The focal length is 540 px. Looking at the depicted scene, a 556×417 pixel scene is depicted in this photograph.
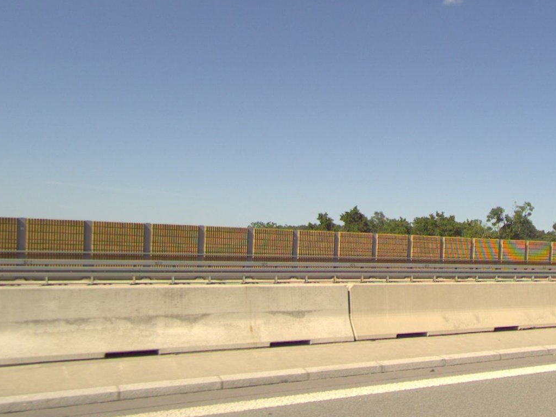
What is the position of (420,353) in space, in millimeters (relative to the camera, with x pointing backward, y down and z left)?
(-6851, 1853, -1891)

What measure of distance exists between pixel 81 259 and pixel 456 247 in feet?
56.7

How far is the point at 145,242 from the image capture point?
2134 cm

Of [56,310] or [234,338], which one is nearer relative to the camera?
[56,310]

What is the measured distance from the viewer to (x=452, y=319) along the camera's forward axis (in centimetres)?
837

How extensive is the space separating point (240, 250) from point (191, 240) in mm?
2017

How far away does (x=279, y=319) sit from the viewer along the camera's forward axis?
24.2ft

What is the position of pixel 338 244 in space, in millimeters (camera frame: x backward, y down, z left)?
(-24246, 1575, -2758)

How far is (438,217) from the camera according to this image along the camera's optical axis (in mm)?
52617

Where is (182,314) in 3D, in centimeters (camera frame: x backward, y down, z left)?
(-702, 130, 118)

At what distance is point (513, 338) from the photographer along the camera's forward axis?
7758mm

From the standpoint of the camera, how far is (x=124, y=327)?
21.9 feet

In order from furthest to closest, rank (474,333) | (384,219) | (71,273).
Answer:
(384,219) → (71,273) → (474,333)

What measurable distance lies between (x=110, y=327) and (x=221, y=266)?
560 inches

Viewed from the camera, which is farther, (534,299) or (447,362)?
(534,299)

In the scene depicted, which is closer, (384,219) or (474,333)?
(474,333)

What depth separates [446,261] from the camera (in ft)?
82.0

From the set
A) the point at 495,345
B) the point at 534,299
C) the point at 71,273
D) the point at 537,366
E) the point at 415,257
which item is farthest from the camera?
the point at 415,257

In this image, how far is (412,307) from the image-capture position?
8.26m

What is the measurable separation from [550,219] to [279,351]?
152ft

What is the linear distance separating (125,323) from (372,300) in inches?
137

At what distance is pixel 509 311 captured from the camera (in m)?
8.91

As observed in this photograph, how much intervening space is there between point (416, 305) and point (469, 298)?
44.0 inches
